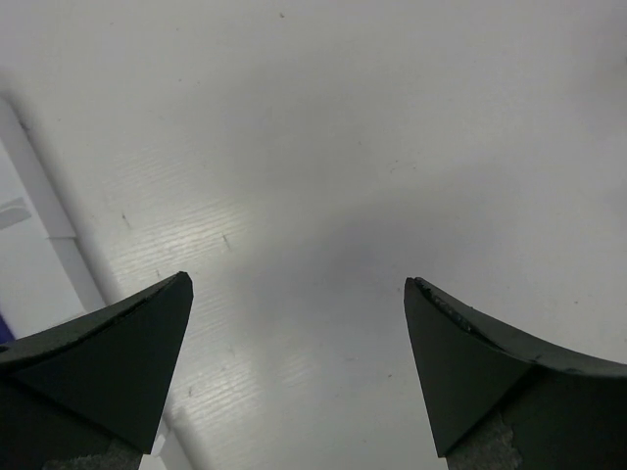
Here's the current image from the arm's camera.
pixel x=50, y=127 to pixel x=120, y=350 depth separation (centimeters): 21.8
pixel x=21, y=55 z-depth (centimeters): 31.2
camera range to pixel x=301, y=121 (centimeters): 34.1
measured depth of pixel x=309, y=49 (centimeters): 34.1
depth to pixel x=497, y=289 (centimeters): 36.4
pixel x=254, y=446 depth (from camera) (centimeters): 33.5
